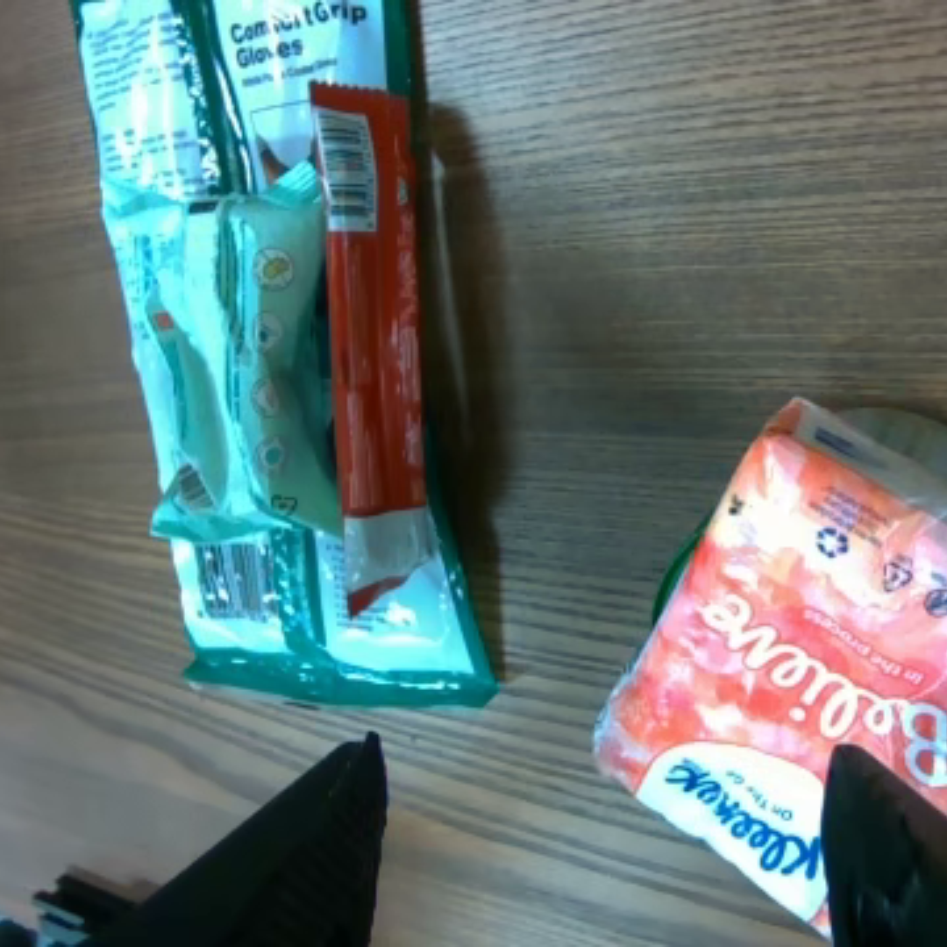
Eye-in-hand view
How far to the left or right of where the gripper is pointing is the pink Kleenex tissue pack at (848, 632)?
The off-center distance of the pink Kleenex tissue pack at (848, 632) from the gripper centerline is 3.6 cm to the right.
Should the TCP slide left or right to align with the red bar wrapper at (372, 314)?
Measured against the claw, the red bar wrapper at (372, 314) lies left.
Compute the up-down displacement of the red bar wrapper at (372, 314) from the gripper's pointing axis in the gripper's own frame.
According to the wrist camera, the red bar wrapper at (372, 314) sits relative to the claw's center line at 1.0 cm up.
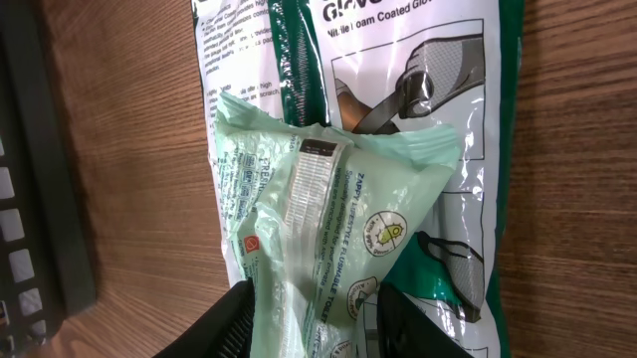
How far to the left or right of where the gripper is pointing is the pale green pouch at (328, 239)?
The off-center distance of the pale green pouch at (328, 239) from the gripper centerline is 0.4 cm to the right.
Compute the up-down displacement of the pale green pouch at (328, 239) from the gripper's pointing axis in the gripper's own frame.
According to the wrist camera, the pale green pouch at (328, 239) sits relative to the claw's center line at 1.9 cm up.
